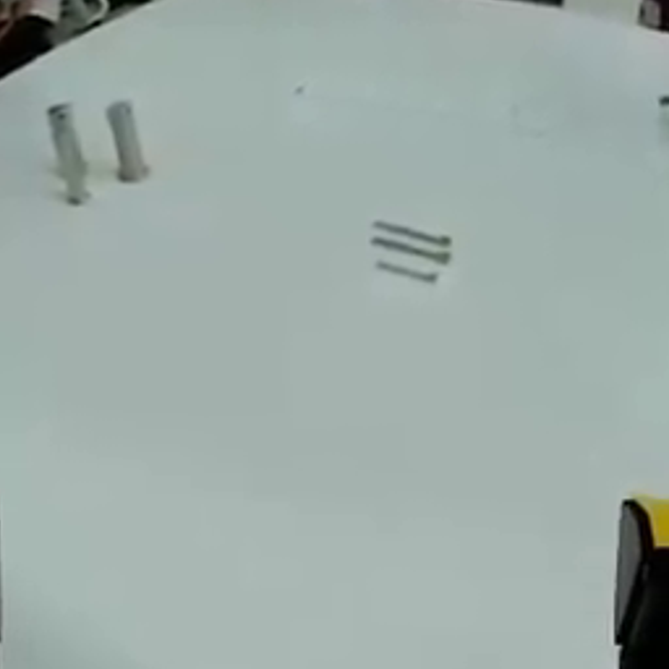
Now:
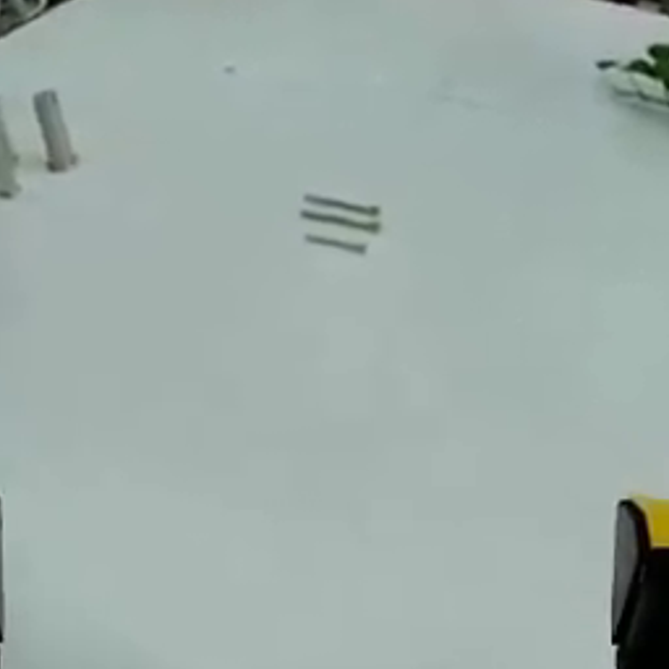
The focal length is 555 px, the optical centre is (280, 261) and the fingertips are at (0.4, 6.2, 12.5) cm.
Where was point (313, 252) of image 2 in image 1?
[381, 279]
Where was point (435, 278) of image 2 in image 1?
[499, 310]
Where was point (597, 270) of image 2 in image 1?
[655, 309]
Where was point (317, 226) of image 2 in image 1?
[387, 253]
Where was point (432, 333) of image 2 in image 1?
[495, 364]
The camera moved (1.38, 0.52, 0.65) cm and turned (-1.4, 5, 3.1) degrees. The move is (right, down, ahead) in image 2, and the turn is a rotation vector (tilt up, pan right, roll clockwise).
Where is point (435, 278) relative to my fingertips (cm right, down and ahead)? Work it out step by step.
Match in image 1: (499, 310)
Lens distortion: too large to triangulate
Estimated depth ≈ 30.8 cm
Right of the camera ≈ 8.8 cm
Down from the camera ≈ 1.0 cm
Offset = (right, down, depth) - fingertips = (8.8, 1.0, 30.8) - (0.4, 6.2, 12.5) = (8.4, -5.2, 18.3) cm
Would closing now pinch that exact spot? no
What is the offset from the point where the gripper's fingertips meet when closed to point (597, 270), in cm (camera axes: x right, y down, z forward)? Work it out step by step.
Match in image 1: (655, 309)
Lens distortion: too large to triangulate
Estimated depth ≈ 30.3 cm
Right of the camera ≈ 19.5 cm
Down from the camera ≈ 0.6 cm
Offset = (right, down, depth) - fingertips = (19.5, 0.6, 30.3) - (0.4, 6.2, 12.5) = (19.1, -5.6, 17.8) cm
Would closing now pinch that exact spot? no
